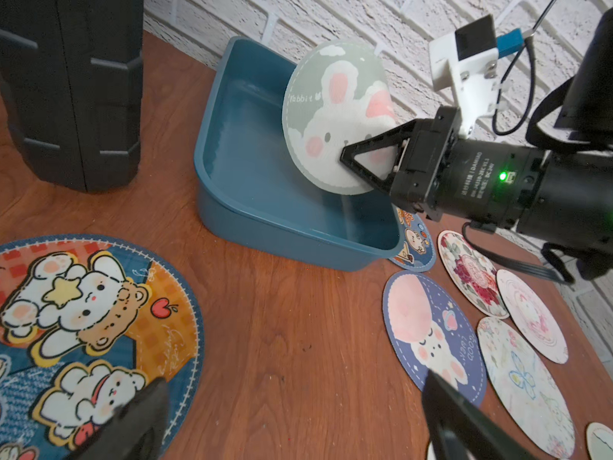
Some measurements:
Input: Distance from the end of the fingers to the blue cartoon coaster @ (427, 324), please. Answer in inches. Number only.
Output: 12.4
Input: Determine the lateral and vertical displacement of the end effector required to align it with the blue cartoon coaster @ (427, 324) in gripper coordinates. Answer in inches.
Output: right by 6.9 and down by 6.7
